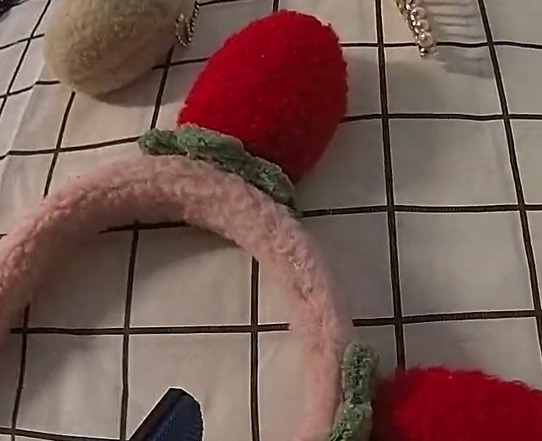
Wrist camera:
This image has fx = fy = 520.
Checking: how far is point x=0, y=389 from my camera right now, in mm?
175mm
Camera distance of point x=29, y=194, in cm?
21.0cm
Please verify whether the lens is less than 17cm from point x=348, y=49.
no
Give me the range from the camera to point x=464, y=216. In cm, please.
16.9cm
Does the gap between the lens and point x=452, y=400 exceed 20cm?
no
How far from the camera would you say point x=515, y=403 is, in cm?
11.4cm
